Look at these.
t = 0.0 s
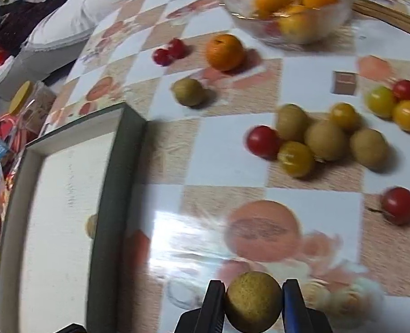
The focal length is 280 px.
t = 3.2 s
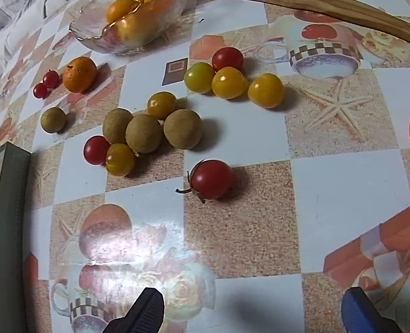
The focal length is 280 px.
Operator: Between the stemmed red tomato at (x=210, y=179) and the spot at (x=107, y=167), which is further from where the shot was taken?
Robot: The spot at (x=107, y=167).
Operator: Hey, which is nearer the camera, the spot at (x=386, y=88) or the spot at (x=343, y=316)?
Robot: The spot at (x=343, y=316).
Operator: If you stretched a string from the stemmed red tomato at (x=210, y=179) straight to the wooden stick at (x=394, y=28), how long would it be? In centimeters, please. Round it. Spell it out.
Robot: Eighteen centimetres.
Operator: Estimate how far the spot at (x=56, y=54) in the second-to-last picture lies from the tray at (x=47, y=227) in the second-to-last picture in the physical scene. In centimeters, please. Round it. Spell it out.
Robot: One hundred sixty-five centimetres.
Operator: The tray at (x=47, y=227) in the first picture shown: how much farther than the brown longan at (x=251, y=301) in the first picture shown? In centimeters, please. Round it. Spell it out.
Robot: Eighteen centimetres.
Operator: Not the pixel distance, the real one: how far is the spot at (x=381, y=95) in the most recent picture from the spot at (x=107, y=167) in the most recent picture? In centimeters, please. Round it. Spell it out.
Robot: Eighteen centimetres.
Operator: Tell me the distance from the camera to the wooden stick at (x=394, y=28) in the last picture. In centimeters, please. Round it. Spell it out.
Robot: Fifteen centimetres.
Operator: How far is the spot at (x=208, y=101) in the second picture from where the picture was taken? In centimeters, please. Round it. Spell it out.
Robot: Nineteen centimetres.
